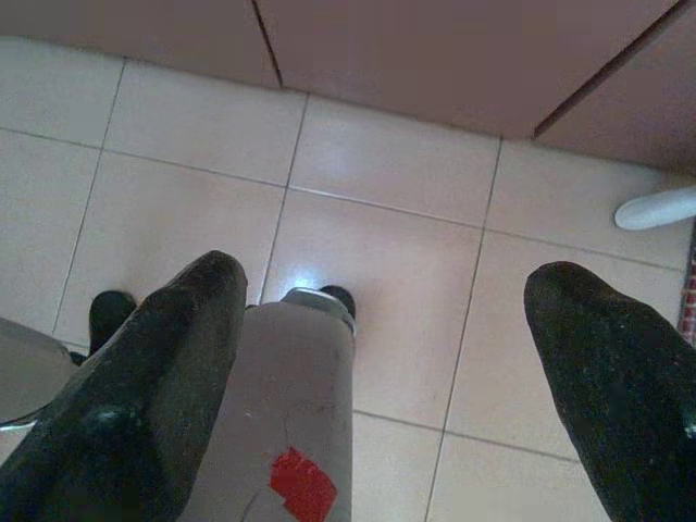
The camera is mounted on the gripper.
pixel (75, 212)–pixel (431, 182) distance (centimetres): 54.7
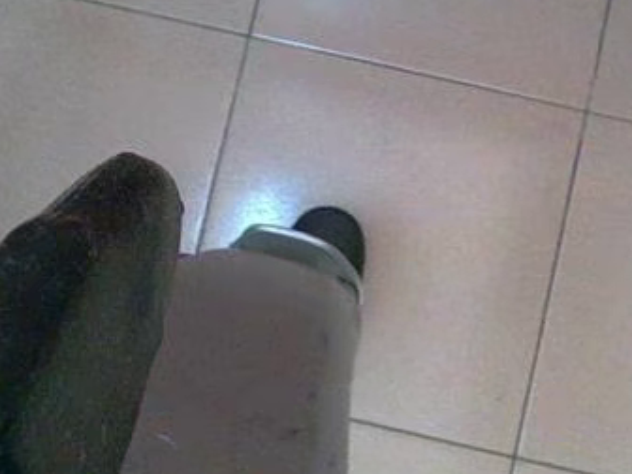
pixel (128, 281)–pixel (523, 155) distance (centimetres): 60.7
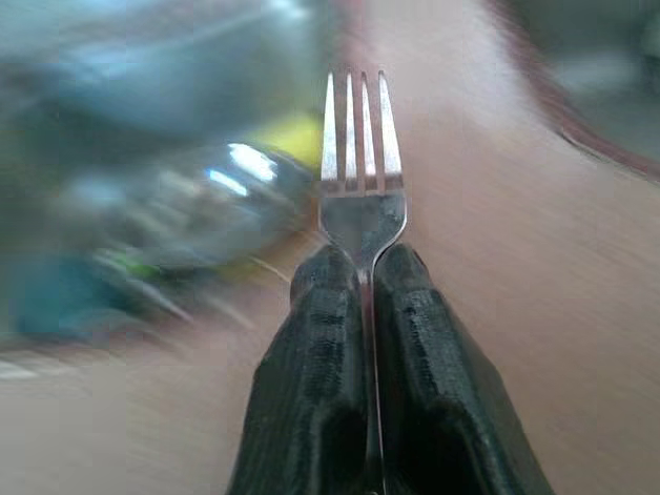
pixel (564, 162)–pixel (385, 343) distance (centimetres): 10.5
